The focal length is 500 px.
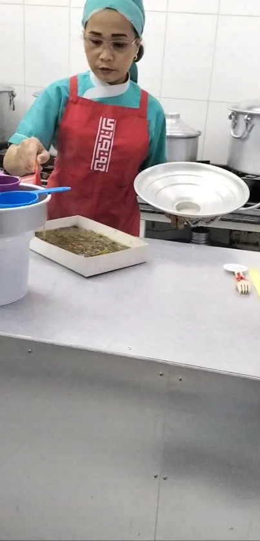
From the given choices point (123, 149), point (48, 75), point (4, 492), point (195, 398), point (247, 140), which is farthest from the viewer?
point (48, 75)

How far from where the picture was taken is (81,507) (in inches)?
29.3

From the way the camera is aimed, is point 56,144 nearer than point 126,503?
No

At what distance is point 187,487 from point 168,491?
1.1 inches

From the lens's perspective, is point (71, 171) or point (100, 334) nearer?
point (100, 334)

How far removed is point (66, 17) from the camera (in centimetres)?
190

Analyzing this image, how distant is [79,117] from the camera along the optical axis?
1.21m

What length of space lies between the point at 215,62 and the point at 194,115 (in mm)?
200

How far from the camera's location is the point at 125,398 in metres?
0.68

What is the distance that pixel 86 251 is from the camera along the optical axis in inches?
36.9

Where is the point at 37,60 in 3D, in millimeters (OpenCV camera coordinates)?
(-370, -835, 1979)

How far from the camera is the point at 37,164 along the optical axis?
3.16 ft

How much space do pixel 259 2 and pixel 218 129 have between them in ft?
1.48

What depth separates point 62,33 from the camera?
193cm

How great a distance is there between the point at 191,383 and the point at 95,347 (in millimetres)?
136

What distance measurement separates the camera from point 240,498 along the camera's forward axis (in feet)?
2.30

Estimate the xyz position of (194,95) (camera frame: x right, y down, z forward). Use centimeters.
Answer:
(25, -67, 191)

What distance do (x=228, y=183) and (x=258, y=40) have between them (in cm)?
95

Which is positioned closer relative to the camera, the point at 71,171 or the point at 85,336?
the point at 85,336

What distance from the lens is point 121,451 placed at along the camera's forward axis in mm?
702

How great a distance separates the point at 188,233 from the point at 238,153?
441 mm

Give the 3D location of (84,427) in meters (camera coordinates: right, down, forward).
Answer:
(-0.06, 0.22, 0.71)

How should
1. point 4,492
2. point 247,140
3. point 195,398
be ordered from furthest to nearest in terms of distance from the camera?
1. point 247,140
2. point 4,492
3. point 195,398
